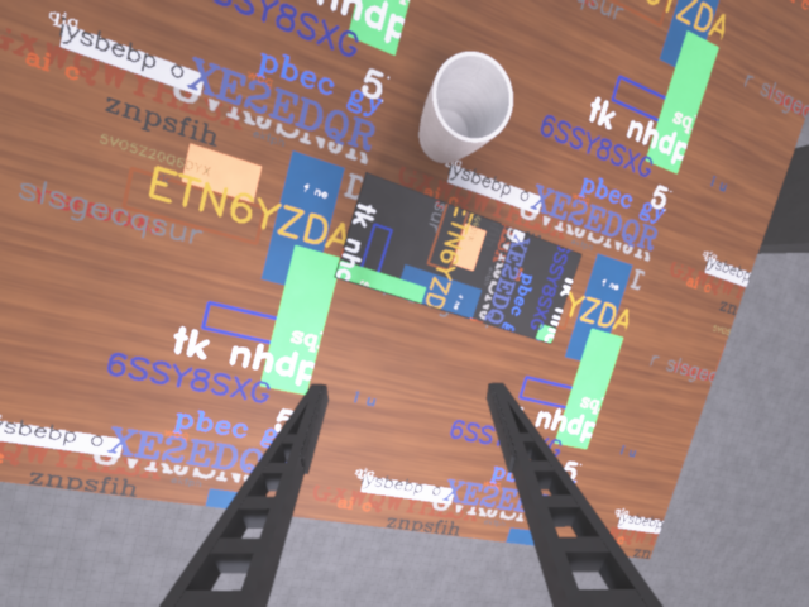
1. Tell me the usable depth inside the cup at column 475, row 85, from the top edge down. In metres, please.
0.066 m
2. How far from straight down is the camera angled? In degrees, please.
12°
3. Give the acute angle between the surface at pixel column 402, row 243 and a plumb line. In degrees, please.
90°
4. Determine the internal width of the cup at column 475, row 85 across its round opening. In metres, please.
0.053 m
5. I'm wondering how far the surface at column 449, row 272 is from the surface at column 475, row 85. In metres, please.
0.186 m
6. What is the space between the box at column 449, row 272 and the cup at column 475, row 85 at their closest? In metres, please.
0.066 m
